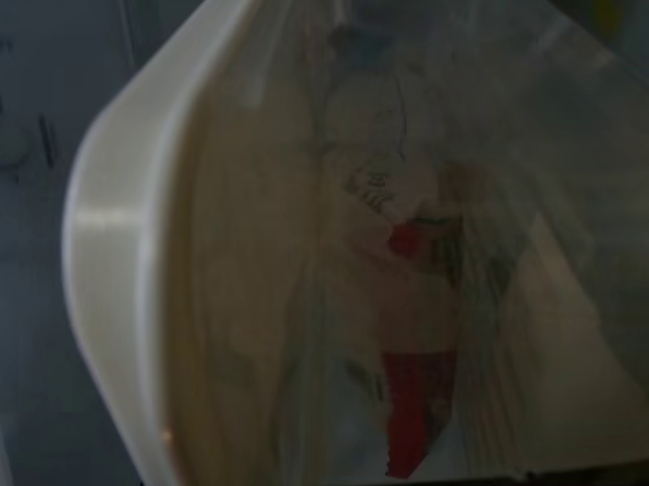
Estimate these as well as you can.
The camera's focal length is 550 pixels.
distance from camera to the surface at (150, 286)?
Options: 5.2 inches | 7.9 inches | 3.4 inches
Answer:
3.4 inches
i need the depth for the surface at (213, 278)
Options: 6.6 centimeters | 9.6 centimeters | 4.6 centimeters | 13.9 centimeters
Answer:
9.6 centimeters
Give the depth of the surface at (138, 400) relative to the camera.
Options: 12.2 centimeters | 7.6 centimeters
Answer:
7.6 centimeters
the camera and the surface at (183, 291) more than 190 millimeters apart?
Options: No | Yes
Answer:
No
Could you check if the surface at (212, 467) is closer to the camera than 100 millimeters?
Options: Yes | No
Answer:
Yes
